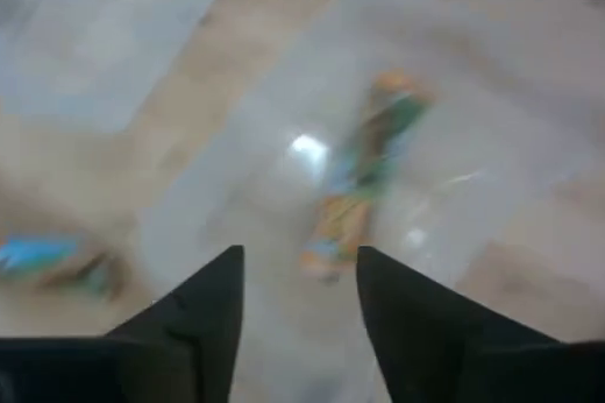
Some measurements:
Along the approach direction, how far is the bar @ column 364, row 175 past the fingertips? I need it in inches. Digits only.
Answer:
5.9
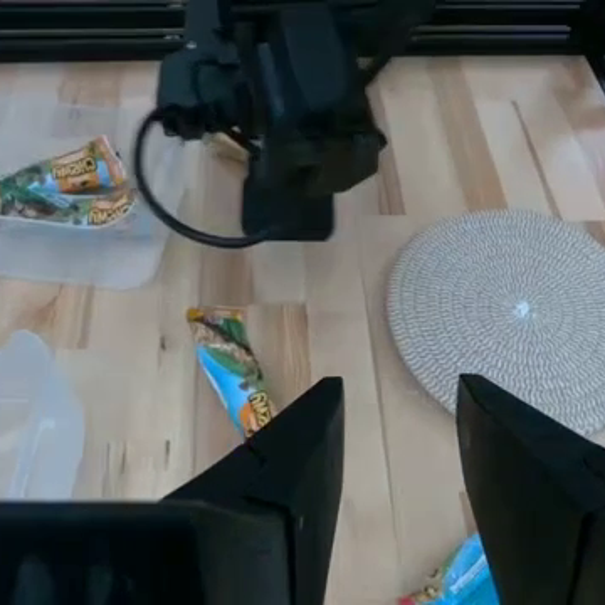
Along the approach direction, how far is the round woven disc @ column 520, row 320 past the fingertips? I need it in inches. Digits only.
Answer:
11.0
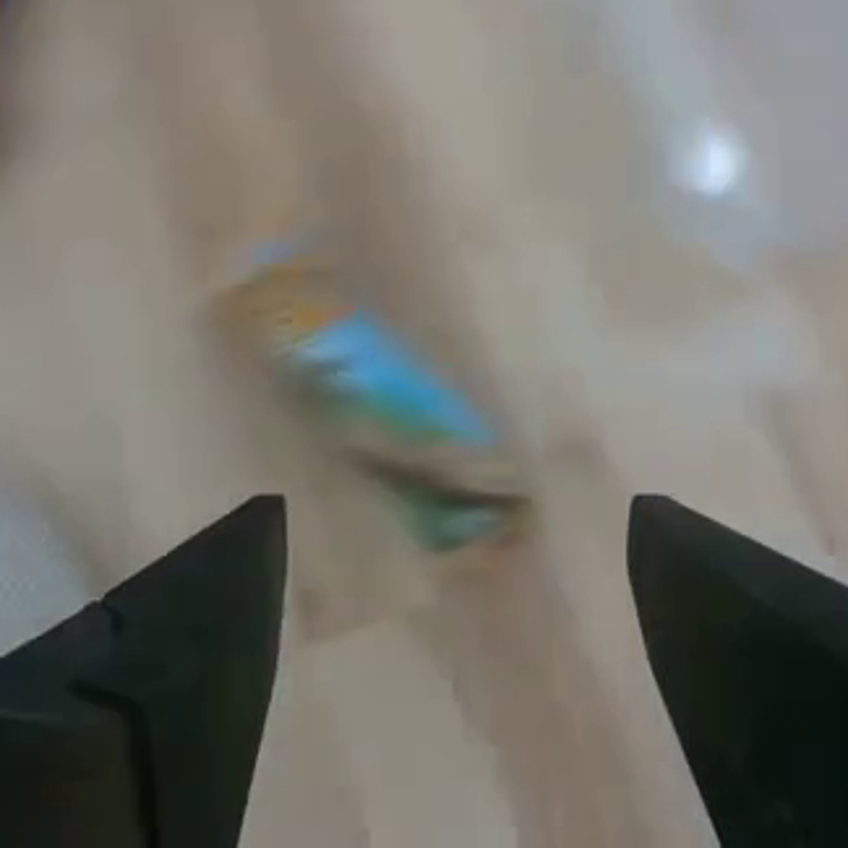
Along the approach direction, how far is the tan bar @ column 371, row 413 past the fingertips? I need it in inches. Digits only.
Answer:
5.3
